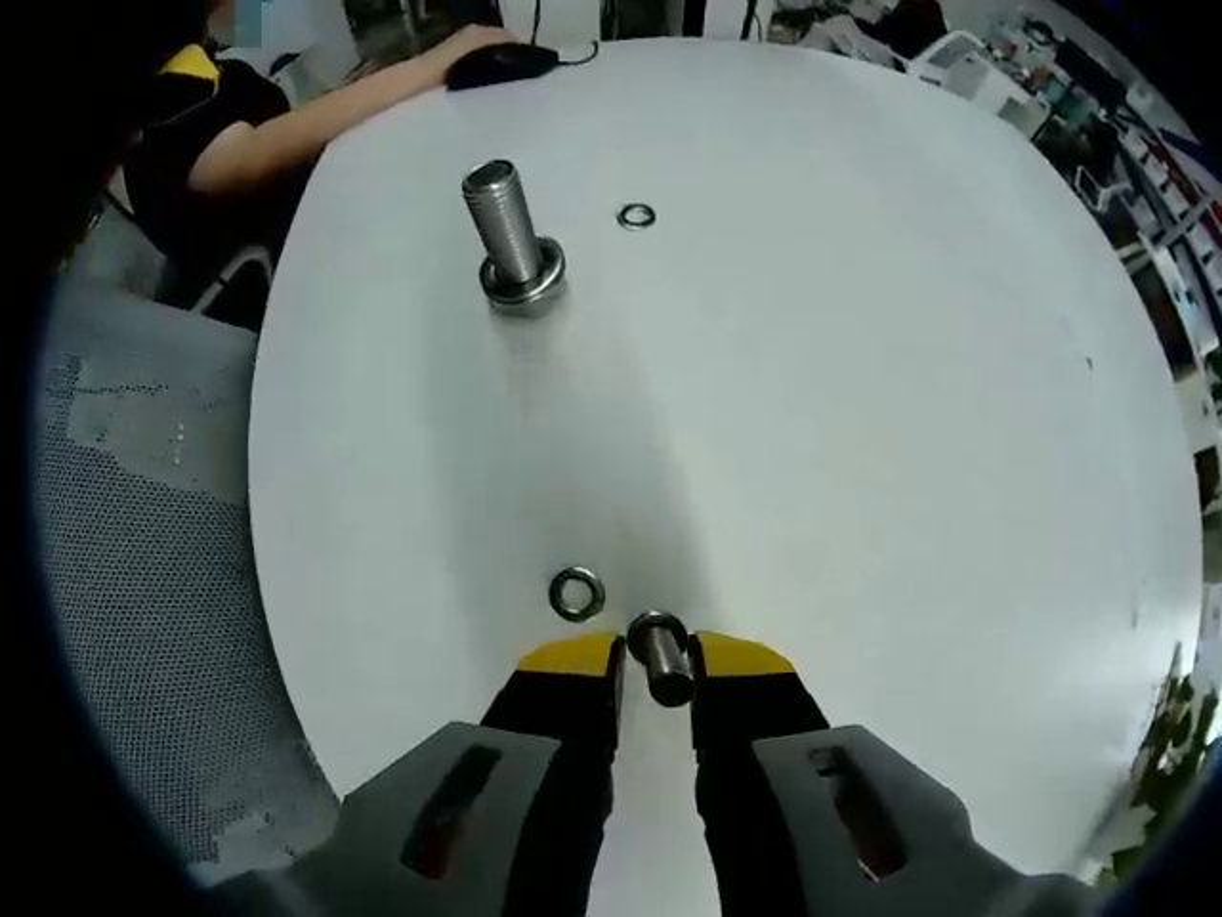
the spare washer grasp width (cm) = 2
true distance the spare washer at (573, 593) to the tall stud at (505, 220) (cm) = 13
